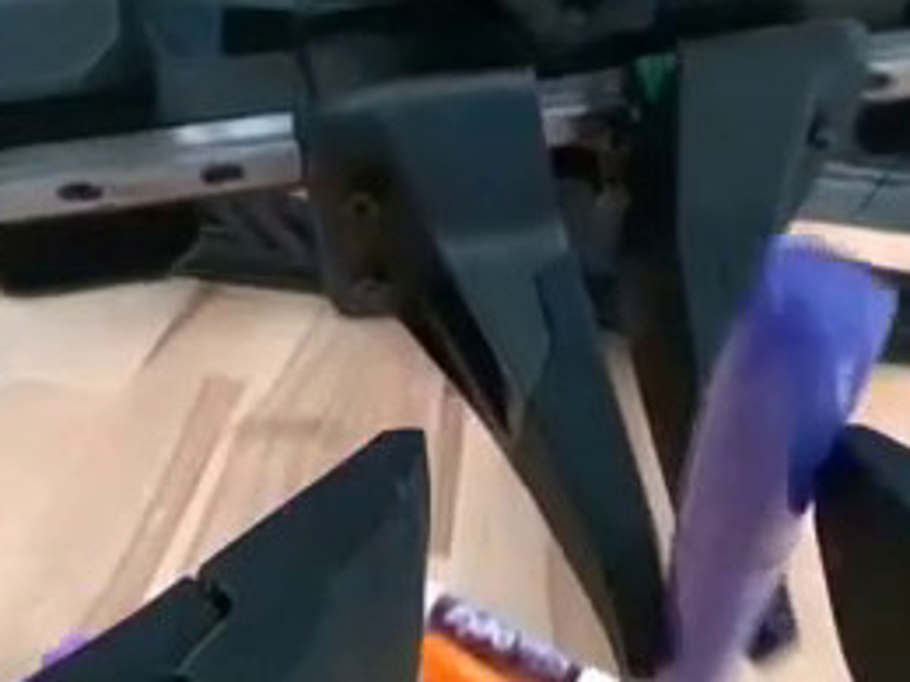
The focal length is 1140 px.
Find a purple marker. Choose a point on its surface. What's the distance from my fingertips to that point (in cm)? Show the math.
Where the fingertips would meet: at (642, 469), depth ≈ 10.9 cm
Purple marker: at (806, 341), depth ≈ 9.1 cm
Ahead = object depth - fingertip depth = 9.1 - 10.9 = -1.8 cm
Right of the fingertips ≈ 1.1 cm
Down from the fingertips ≈ -1.3 cm
Straight-line distance = √(ahead² + right² + down²) = √((-1.8)² + 1.1² + (-1.3)²) = 2.5 cm
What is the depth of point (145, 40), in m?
0.152
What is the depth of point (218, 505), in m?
0.375
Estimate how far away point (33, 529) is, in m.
0.350
